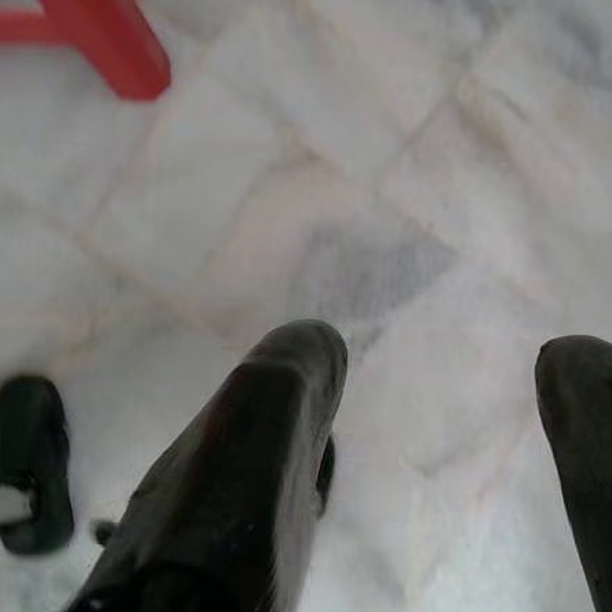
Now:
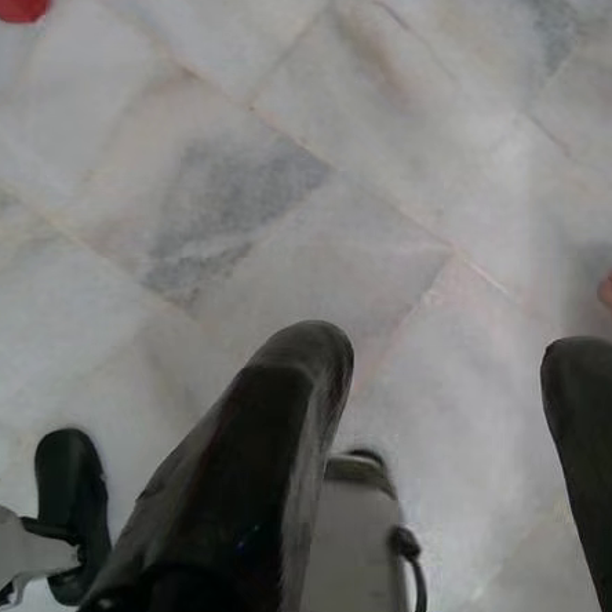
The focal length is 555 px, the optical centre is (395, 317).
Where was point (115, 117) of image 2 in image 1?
[238, 198]
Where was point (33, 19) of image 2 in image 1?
[154, 98]
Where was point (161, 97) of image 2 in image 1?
[286, 178]
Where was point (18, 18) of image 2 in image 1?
[139, 96]
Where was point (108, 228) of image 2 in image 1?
[232, 311]
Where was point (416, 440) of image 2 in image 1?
[553, 529]
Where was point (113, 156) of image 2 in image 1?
[237, 238]
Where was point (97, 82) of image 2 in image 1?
[219, 162]
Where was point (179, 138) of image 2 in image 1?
[305, 221]
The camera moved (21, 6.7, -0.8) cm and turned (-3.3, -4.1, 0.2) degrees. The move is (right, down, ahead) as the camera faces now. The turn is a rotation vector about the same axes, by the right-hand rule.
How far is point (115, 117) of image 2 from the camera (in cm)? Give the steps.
In image 1: (238, 198)
Lens distortion: small
Without the rotation = (238, 198) rotated by (3.3, 4.1, -0.2) degrees = (278, 167)
Shift in x = 278 - 115 = 163 px
Pixels from centre = 278 - 395 = -117 px
Depth = (focal length * move right - pixels from centre * move ahead) / shift = (555 * 21 - (-117) * (-0.8)) / 163 = (11655 - 93.6) / 163 = 11561.4 / 163 = 70.9 cm
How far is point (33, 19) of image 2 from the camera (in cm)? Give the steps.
In image 1: (154, 98)
Lens distortion: small
Without the rotation = (154, 98) rotated by (3.3, 4.1, -0.2) degrees = (194, 68)
Shift in x = 194 - 33 = 161 px
Pixels from centre = 194 - 395 = -201 px
Depth = (focal length * move right - pixels from centre * move ahead) / shift = (555 * 21 - (-201) * (-0.8)) / 161 = (11655 - 160.8) / 161 = 11494.2 / 161 = 71.4 cm
